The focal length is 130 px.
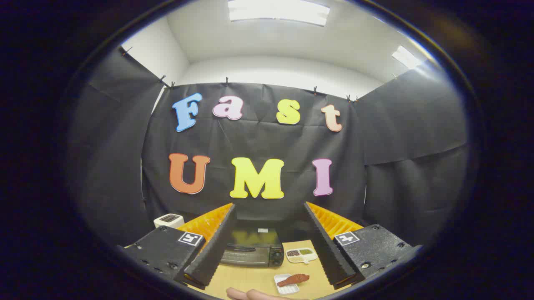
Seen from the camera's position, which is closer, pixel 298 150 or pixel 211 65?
pixel 298 150

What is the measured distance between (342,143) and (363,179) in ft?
1.32

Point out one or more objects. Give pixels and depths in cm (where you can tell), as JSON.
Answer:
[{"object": "toaster oven", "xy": [251, 249], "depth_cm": 38.6}, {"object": "small white appliance", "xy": [168, 220], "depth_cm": 51.1}, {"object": "wooden table", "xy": [250, 281]}, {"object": "small white tray", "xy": [289, 289]}]

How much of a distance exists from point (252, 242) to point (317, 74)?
241.9 cm

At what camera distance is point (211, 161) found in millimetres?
827

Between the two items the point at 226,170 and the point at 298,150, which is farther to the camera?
the point at 298,150

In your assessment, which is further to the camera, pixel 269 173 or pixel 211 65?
pixel 211 65

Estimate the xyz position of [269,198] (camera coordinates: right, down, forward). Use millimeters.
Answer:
(-7, 344, 823)

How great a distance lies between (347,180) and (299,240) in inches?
25.10

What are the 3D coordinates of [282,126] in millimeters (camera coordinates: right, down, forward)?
(85, -220, 980)

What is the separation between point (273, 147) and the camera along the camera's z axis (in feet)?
3.06

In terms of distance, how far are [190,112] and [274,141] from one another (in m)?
0.71

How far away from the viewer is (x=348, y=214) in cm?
81.6

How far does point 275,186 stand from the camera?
85.2 centimetres

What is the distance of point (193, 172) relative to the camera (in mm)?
779

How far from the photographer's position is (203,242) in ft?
0.20

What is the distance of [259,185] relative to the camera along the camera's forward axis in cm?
84.2

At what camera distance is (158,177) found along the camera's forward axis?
27.52 inches
